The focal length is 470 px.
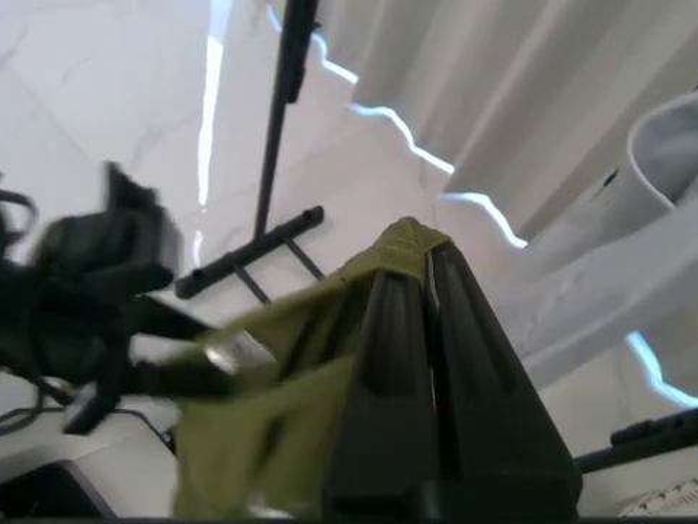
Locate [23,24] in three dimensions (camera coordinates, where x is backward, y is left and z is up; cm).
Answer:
(-132.4, 87.9, 64.6)

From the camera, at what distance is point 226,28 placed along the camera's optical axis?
5.048ft

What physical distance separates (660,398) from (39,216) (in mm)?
1581

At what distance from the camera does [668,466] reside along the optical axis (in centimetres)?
111.1

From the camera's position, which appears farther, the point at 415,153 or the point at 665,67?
the point at 415,153

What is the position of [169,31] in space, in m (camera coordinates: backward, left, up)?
(-1.463, 0.544, 0.703)

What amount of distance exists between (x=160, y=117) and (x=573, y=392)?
1291mm

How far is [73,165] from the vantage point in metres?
1.138

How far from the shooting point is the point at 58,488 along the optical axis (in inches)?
23.35

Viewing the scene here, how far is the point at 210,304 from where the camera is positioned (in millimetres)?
1037

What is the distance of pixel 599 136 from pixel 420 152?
0.549 m

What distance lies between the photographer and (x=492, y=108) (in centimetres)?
119.5

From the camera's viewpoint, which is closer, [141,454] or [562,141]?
[141,454]

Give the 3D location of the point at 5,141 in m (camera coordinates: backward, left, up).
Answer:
(-1.123, 0.787, 0.276)

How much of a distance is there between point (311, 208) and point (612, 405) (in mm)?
919

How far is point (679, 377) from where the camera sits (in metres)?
1.175

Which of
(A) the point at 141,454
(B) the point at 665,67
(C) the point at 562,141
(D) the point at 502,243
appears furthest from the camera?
(D) the point at 502,243

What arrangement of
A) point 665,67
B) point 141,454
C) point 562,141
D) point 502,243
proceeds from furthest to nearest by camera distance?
point 502,243 → point 562,141 → point 665,67 → point 141,454

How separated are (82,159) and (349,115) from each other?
73.9cm

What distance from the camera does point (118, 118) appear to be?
4.075 ft

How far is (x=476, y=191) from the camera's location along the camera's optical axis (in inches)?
54.19

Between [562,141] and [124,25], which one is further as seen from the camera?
[124,25]

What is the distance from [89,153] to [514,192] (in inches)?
43.31
